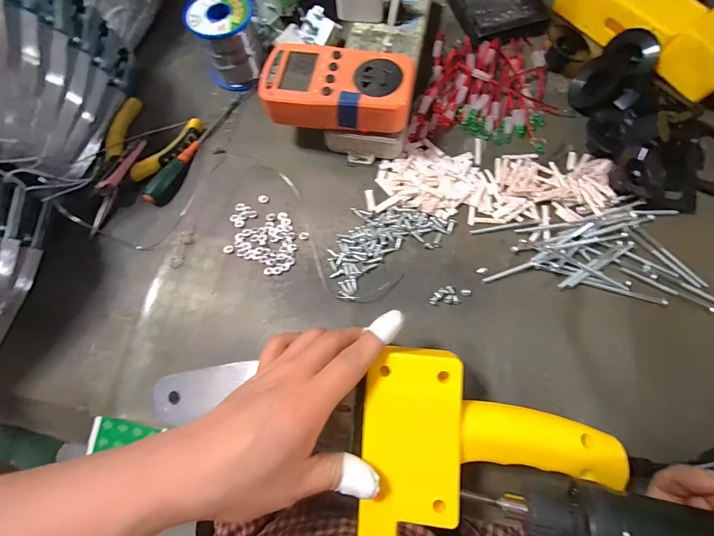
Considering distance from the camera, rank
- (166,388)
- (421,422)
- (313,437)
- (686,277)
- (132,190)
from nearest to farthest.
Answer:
(313,437) < (421,422) < (166,388) < (686,277) < (132,190)

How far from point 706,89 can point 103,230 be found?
0.58 m

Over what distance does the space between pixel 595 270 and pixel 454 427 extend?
0.592 ft

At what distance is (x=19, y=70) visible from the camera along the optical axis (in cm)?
26.9

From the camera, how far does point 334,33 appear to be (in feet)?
1.20

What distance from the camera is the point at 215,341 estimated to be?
0.28 m

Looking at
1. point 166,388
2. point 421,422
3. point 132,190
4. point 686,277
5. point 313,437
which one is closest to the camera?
point 313,437

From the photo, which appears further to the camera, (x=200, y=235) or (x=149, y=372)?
(x=200, y=235)

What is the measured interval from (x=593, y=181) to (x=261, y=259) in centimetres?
31.2

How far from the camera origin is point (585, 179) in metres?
0.31

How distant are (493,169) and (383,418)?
0.811 ft

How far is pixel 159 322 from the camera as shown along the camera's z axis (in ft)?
0.94

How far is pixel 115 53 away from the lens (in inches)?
13.62

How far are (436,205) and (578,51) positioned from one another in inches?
9.14

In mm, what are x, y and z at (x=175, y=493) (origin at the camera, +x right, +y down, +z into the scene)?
(-84, 104, 156)

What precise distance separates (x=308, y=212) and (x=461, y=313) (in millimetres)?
165

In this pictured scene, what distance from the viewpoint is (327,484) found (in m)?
0.19

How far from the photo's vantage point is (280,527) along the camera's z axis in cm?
31.7

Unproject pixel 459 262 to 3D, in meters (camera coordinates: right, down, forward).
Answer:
(0.090, -0.005, 0.298)

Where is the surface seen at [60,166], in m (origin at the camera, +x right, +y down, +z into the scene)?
(-0.280, -0.096, 0.321)

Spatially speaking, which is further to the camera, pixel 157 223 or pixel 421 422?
pixel 157 223

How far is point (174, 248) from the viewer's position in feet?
1.01

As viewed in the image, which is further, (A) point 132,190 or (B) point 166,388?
(A) point 132,190
